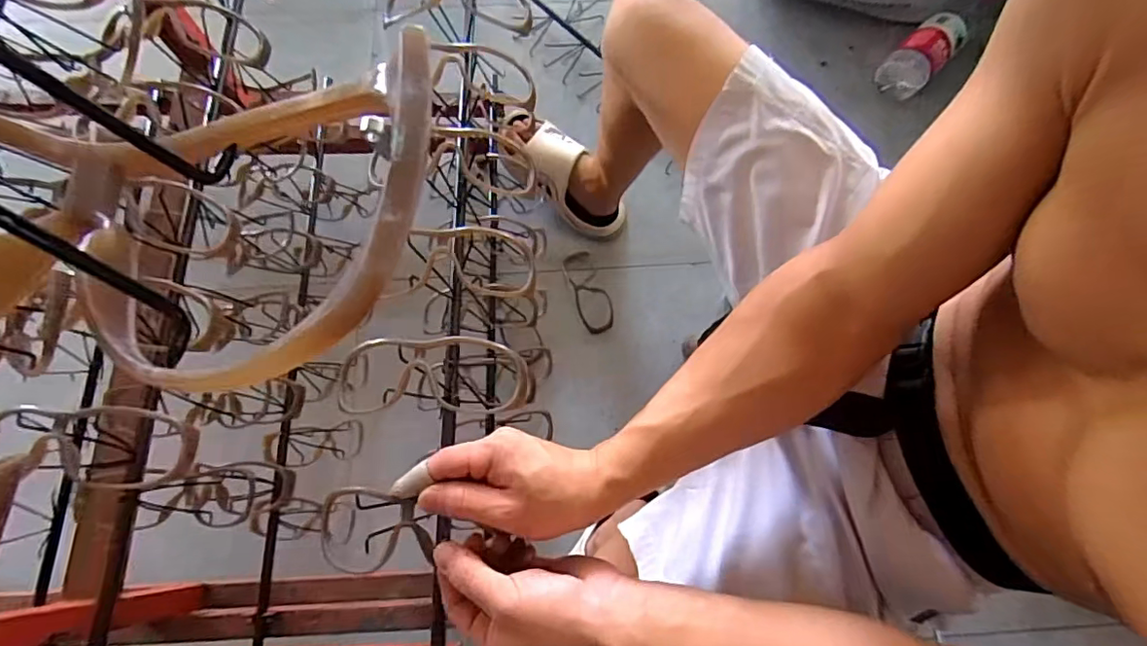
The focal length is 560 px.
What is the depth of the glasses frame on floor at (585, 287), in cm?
98.6
